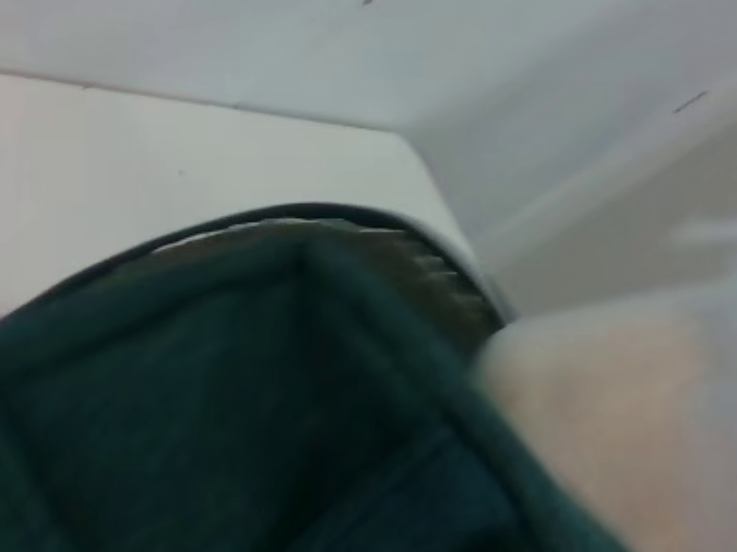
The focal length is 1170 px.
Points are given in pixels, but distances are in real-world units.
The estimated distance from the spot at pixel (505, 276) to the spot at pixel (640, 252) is 7.2 inches.
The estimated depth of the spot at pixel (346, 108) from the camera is 31.3 inches.
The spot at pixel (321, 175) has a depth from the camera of 29.8 inches.
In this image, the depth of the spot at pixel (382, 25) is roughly 27.1 inches.
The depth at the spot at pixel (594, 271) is 61.5 inches.
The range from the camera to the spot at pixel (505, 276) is 63.1 inches.
